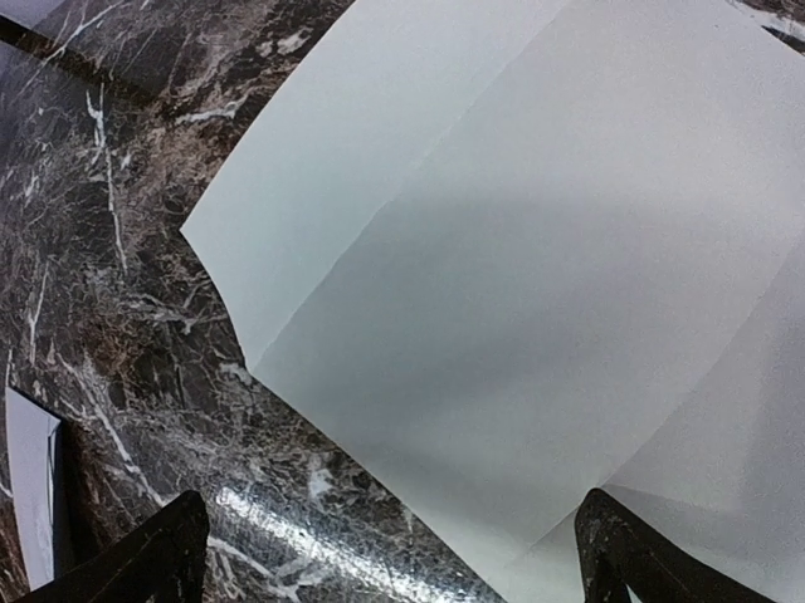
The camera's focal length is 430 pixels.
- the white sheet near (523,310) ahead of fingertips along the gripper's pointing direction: 32 millimeters
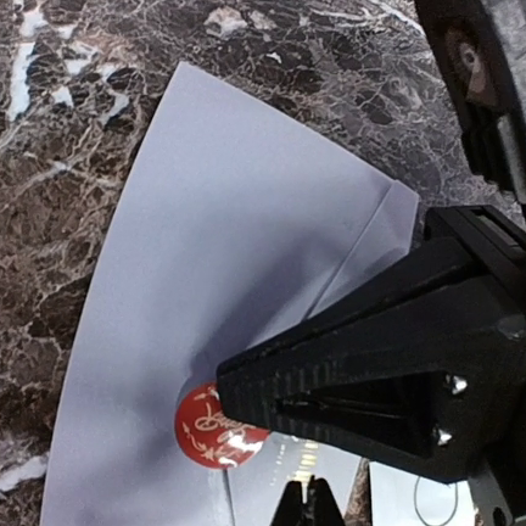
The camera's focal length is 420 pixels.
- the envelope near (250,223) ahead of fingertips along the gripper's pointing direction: 63 millimeters
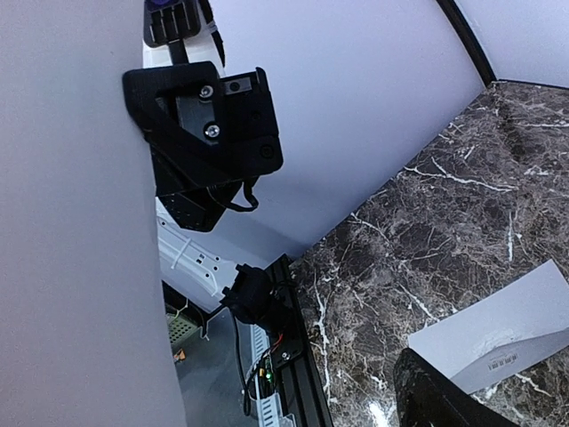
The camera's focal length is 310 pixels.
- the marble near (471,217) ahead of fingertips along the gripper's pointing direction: 309 millimeters
